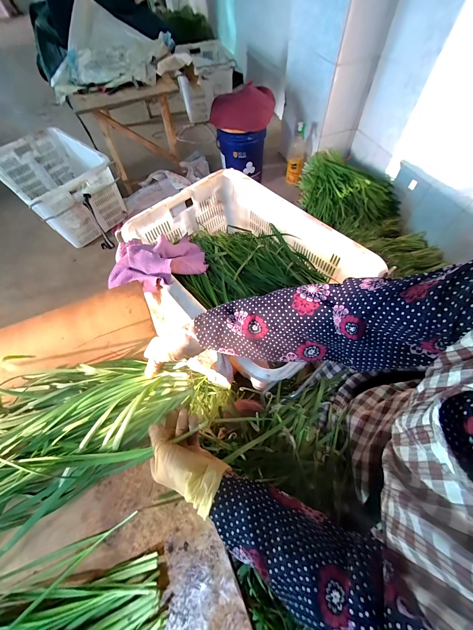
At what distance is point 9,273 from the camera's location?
155.3cm

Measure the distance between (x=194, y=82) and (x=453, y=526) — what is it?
6.426 feet

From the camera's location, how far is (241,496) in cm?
27.7

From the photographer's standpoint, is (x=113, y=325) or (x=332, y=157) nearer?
(x=113, y=325)

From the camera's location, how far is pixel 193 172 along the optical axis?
1669mm

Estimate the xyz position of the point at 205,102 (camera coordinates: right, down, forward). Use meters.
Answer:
(-0.259, -1.770, 2.001)

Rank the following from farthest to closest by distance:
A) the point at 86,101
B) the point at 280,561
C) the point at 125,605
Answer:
the point at 86,101 > the point at 125,605 > the point at 280,561

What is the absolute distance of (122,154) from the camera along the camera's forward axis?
147.1 cm

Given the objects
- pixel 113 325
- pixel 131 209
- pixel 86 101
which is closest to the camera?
pixel 113 325

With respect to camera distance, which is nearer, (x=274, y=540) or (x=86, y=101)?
(x=274, y=540)

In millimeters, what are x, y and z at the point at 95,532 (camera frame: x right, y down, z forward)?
(-196, 303, 335)

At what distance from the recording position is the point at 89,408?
37.5 centimetres

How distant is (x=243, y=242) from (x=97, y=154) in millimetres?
1056

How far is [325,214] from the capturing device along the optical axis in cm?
134.2

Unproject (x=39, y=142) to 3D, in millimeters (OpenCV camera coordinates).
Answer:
(-1224, -1071, 1493)

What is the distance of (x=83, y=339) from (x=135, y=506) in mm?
313

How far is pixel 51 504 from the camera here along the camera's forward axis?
0.351 meters

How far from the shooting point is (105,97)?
107.9 centimetres

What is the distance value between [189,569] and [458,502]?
0.328 meters

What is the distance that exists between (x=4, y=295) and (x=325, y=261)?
172.8 cm

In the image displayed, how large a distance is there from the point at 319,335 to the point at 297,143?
5.074 ft

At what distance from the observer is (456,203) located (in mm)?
1068
